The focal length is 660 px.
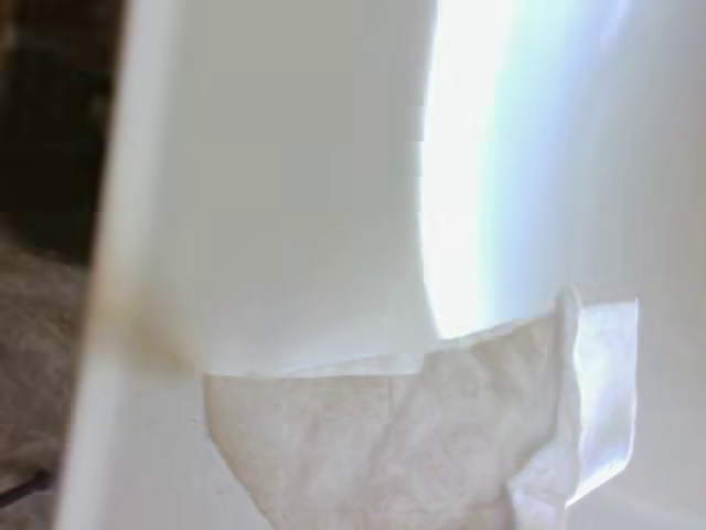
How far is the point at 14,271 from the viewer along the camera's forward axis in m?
1.087

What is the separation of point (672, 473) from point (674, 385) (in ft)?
0.137

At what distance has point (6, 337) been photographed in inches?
43.53

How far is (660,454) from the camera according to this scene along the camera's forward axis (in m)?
0.323

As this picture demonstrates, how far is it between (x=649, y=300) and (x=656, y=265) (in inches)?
0.70

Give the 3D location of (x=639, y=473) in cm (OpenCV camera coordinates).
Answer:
(13.3, 9.8, 32.1)

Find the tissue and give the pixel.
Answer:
[441,443]

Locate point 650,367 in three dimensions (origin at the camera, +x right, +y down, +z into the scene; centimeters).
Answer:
(14.1, 4.8, 32.8)

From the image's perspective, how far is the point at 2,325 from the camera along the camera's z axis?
110.2 cm

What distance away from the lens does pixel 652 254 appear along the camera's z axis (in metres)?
0.327

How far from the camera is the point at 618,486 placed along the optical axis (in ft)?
1.049

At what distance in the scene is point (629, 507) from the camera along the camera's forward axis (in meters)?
0.319

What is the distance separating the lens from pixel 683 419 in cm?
32.8
